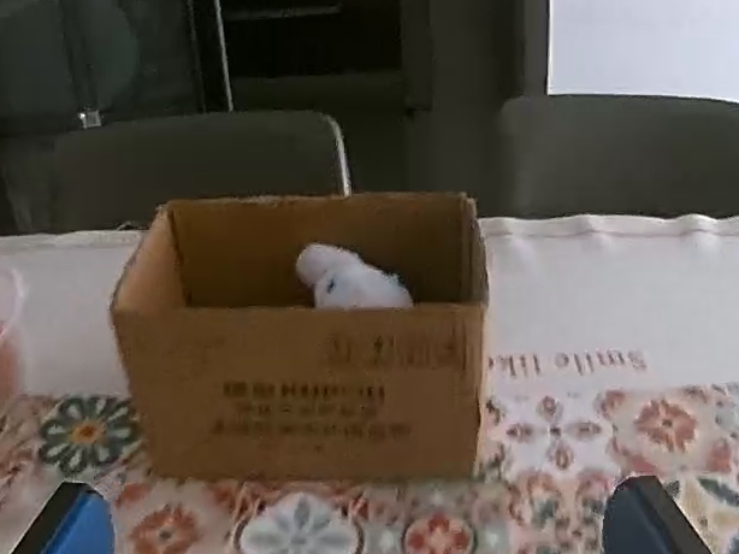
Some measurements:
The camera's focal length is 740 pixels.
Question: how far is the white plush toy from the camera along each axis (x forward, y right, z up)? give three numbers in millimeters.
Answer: (521, -10, 8)

